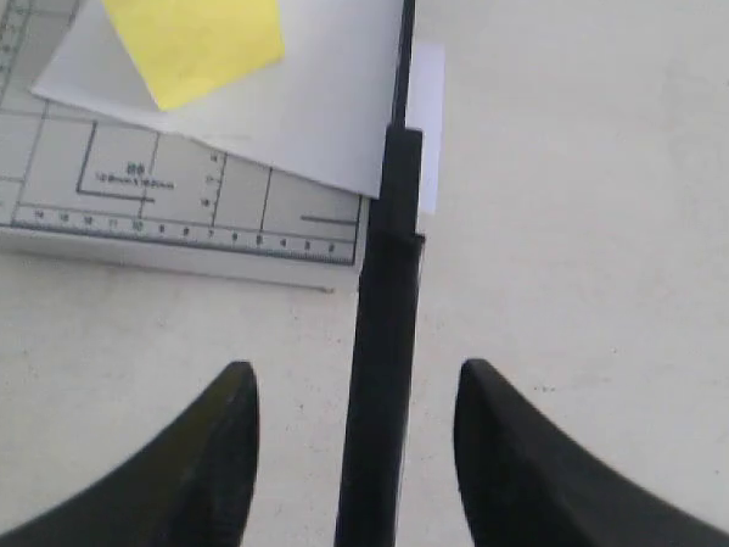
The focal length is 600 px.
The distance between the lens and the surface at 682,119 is 12.3 in.
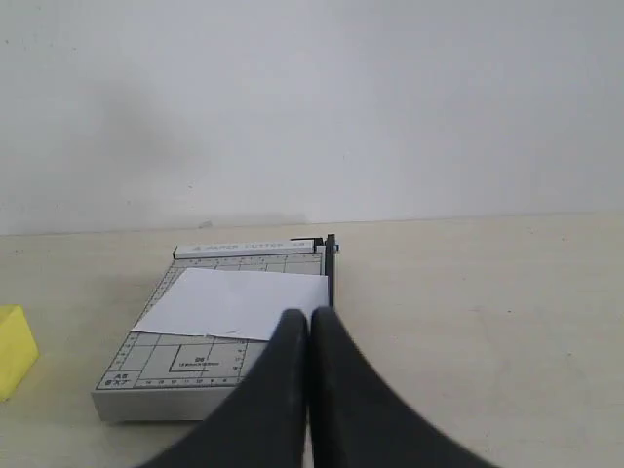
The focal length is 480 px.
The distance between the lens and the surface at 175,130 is 26.5 in.
